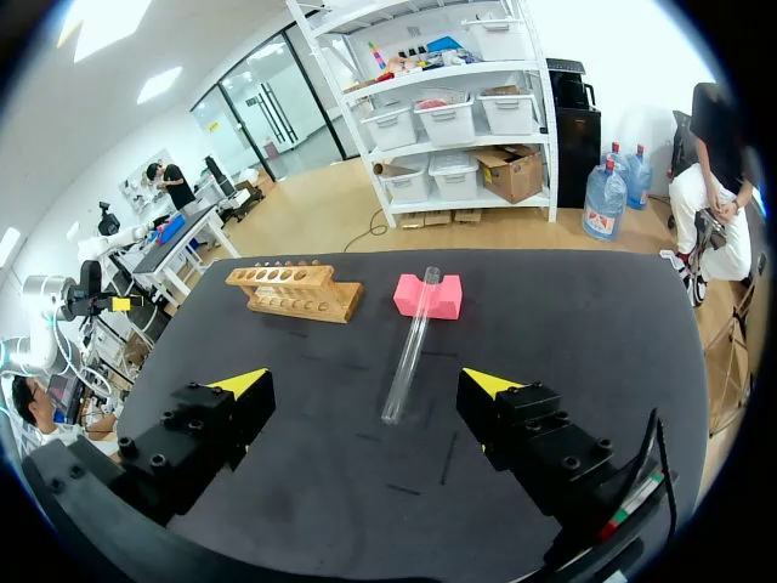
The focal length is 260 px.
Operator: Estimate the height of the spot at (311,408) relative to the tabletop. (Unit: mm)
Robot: 0 mm
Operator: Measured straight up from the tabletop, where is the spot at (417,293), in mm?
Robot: 27 mm
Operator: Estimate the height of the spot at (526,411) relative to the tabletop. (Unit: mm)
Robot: 194 mm
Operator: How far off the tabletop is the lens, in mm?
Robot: 277 mm
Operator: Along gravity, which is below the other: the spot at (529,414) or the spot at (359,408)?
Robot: the spot at (359,408)
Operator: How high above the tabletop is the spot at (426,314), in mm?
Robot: 16 mm
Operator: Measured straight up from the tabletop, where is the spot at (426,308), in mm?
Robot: 19 mm
